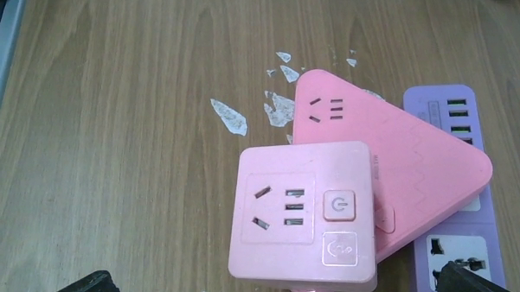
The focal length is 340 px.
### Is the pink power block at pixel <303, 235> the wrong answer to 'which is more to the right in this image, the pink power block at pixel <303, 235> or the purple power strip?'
Yes

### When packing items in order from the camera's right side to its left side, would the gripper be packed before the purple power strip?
No

